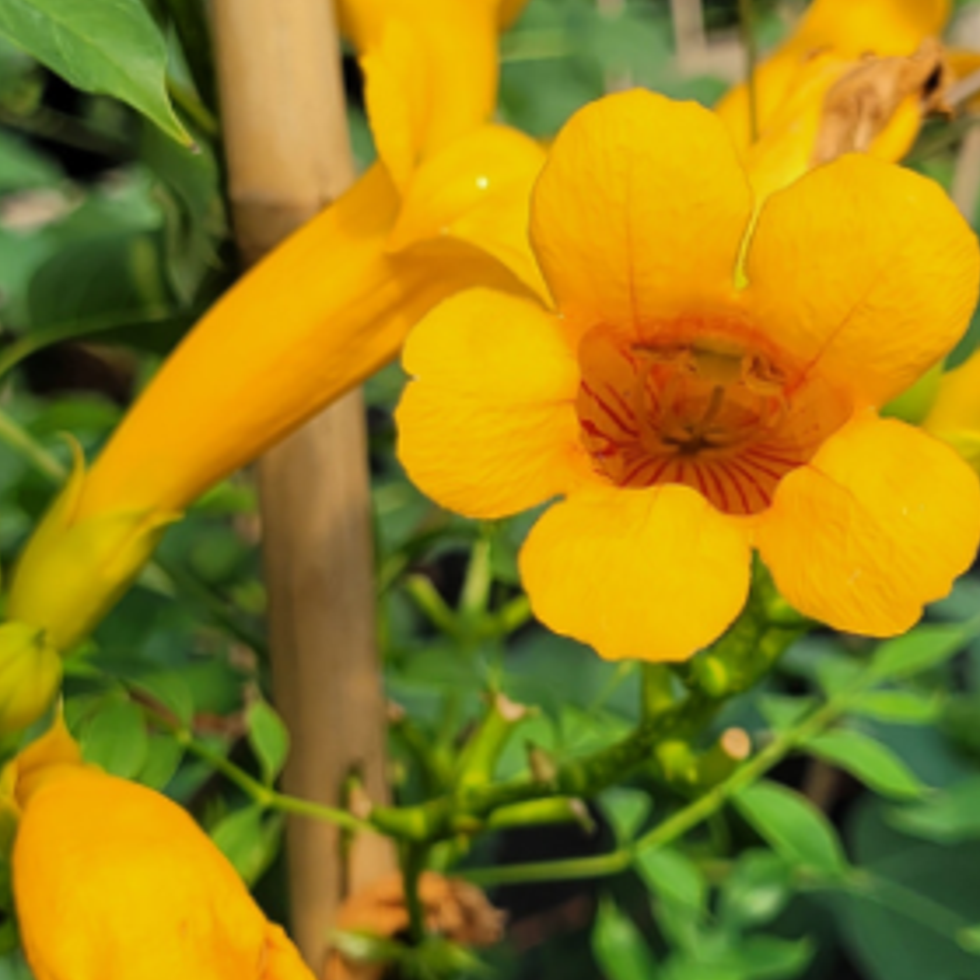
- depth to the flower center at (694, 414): 205 mm
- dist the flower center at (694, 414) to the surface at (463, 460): 50 mm
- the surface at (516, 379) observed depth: 163 mm
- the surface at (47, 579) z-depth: 204 mm
